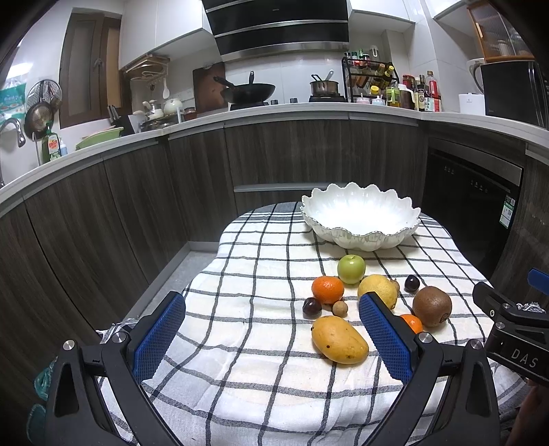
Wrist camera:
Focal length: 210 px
What's the additional depth of point column 181, row 155 compared with point column 140, row 133, in cm? Round it.

23 centimeters

which one is more distant point column 194, row 402 or point column 263, row 294

Point column 263, row 294

Report the depth value at point column 205, row 256. (Unit: cm) Round it.

130 centimeters

If I'm looking through this camera, how far away is point column 385, row 236, in cm? Round it.

33 centimeters

Camera-to-point column 387, row 258 range, in cm? Round it.

38 centimeters

how far is it point column 387, row 258 to point column 194, row 402
(Unit: cm) Round it.

40 centimeters

